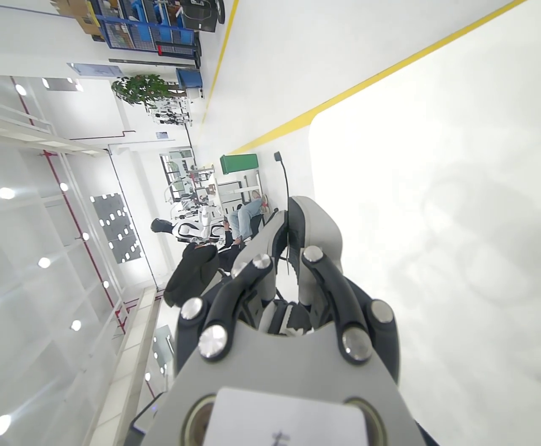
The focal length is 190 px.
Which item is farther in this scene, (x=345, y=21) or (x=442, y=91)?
(x=345, y=21)

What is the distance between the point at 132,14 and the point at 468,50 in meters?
5.456

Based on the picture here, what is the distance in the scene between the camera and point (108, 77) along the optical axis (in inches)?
156.46

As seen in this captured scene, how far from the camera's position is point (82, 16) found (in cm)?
305.0

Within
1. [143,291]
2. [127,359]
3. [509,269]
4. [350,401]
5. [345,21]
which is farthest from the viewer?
[143,291]

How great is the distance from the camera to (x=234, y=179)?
380.7cm

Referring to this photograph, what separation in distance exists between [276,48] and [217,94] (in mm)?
2478

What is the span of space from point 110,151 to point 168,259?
3448mm

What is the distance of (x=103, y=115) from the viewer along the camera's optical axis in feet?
16.260

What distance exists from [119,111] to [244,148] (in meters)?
4.629

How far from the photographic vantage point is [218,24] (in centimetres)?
276.3

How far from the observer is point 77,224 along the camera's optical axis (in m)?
4.738

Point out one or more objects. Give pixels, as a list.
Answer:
- thin black zip tie (288, 186)

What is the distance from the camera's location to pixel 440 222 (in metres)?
0.240

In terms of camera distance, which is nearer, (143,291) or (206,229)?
(206,229)

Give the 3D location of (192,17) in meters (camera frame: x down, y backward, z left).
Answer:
(-2.656, -2.619, 1.313)

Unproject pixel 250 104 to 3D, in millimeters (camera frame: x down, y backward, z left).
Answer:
(-1305, -2359, 451)

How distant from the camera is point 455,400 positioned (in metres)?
0.273
